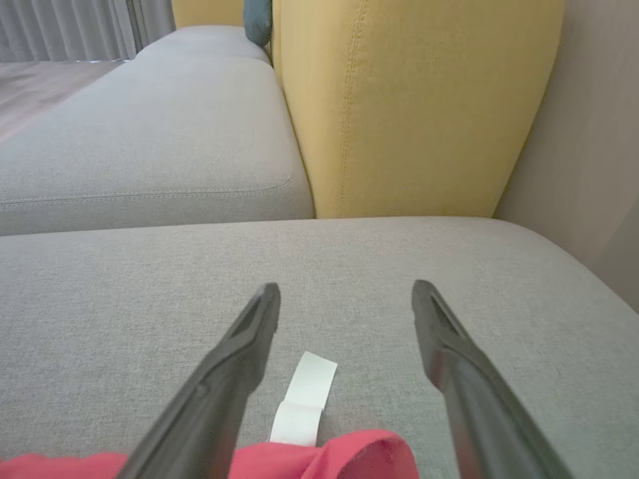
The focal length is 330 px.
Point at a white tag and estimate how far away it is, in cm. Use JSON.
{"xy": [308, 393], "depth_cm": 20.6}
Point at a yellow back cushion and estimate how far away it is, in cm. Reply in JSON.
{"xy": [414, 100], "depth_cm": 41.2}
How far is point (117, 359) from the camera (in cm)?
21.3
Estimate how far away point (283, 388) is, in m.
0.208
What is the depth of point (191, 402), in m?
0.066
